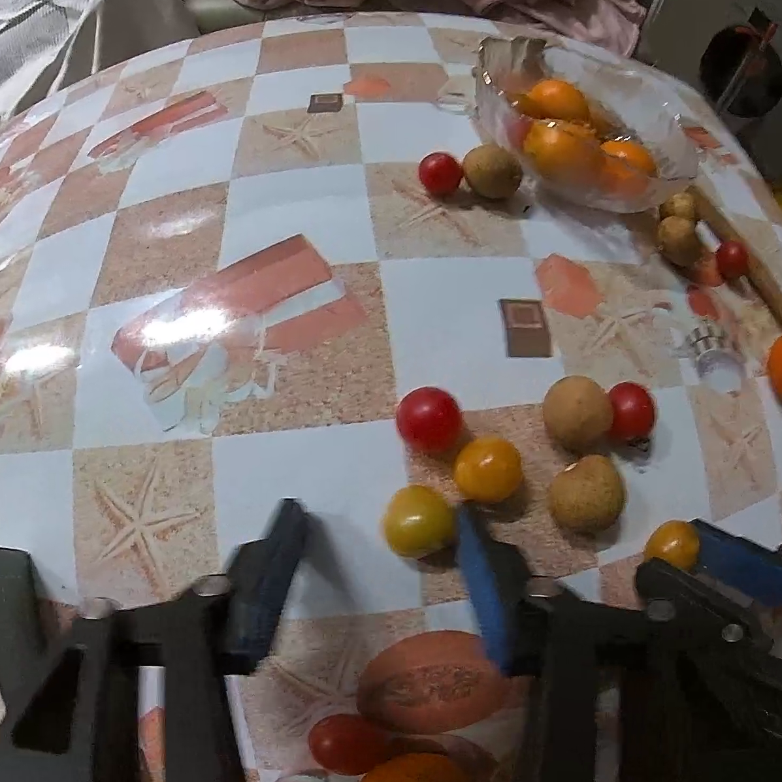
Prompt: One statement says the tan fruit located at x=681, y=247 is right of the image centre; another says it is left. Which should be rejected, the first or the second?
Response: the second

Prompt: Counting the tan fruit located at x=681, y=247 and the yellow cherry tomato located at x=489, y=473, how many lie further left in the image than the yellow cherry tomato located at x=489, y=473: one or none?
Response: none

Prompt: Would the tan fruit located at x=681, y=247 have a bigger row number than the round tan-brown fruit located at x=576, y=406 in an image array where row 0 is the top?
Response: no

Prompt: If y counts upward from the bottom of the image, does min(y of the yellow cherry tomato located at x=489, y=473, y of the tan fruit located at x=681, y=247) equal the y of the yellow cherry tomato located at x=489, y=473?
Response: yes

